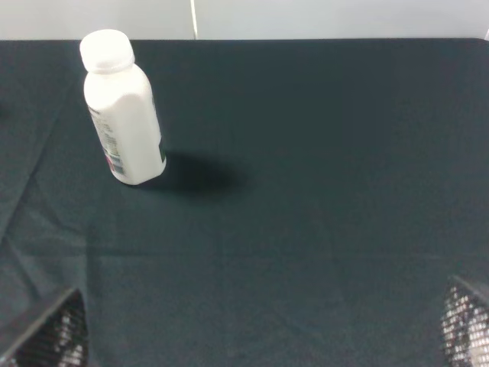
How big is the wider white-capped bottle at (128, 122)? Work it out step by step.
Real span ≈ 15.3 cm
Opposite edges: (96, 31), (148, 179)
Span in the image = √((148 - 96)² + (179 - 31)²) = 157 px
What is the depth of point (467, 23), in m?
0.674
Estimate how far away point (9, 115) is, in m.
0.558
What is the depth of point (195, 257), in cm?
42.6
